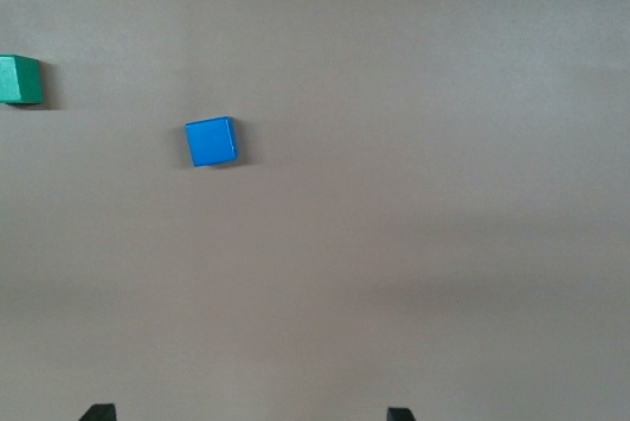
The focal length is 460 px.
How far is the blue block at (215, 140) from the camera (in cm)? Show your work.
Actual span ≈ 5.3 cm
Edges: (189, 145), (235, 138)
Apparent span = √((235 - 189)² + (145 - 138)²) = 47 px
Depth = focal length · actual span / apparent span = 460 · 5.3 / 47 = 51.9 cm
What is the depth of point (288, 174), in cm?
58.1
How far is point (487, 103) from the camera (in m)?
0.56
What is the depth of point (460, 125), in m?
0.57
